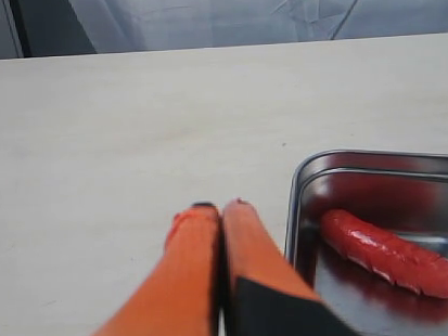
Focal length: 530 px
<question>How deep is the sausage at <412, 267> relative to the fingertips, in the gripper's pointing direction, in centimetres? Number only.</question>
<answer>17.7</answer>
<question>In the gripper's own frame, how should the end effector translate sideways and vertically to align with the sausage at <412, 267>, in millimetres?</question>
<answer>right by 122, then down by 143</answer>
